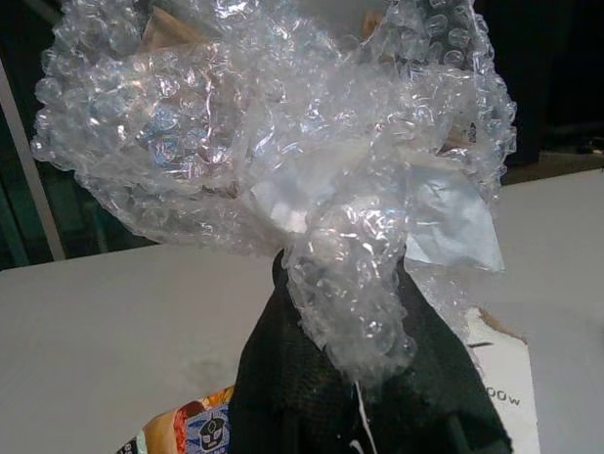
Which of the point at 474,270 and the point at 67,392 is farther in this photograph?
the point at 67,392

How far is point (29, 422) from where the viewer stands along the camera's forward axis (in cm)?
29.2

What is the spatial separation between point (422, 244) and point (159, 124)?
0.072 m

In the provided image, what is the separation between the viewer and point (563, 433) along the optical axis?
9.28 inches

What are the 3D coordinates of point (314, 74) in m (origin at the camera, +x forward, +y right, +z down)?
(0.097, 0.003, -0.037)

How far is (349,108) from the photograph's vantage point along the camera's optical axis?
93mm

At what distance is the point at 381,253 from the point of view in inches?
2.77

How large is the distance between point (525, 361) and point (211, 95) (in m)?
0.257

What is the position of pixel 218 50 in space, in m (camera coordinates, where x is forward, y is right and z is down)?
(0.101, -0.021, -0.045)

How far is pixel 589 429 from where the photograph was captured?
23.7 centimetres

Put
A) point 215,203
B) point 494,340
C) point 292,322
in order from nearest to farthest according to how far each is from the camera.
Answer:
point 292,322
point 215,203
point 494,340

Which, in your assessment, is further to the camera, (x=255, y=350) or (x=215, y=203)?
(x=215, y=203)

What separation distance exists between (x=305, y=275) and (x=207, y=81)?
0.198 ft

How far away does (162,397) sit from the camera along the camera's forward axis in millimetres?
301

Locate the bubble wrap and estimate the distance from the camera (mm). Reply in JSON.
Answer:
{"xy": [283, 155], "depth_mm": 84}

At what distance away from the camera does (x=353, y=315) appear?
62 millimetres

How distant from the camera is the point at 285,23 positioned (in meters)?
0.101
